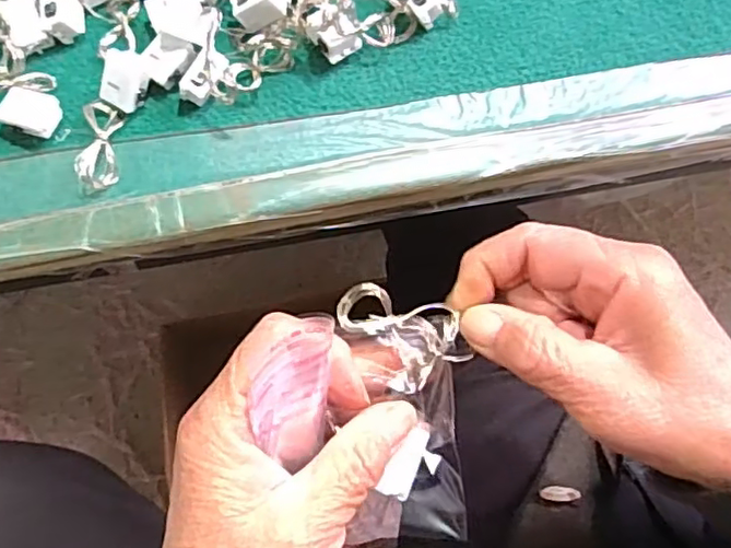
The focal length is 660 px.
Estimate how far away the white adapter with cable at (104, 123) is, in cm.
32.9
